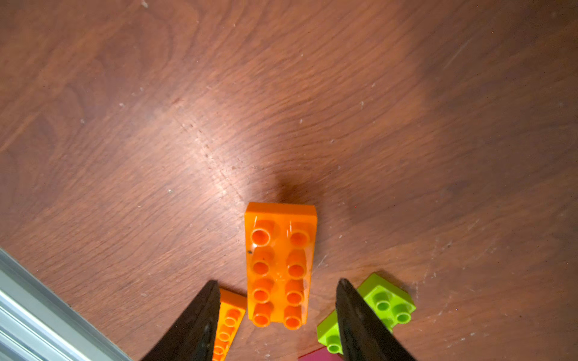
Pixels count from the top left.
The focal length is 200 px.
From the fingertips, the distance to the orange brick at column 279, row 250 comes to 2 centimetres.
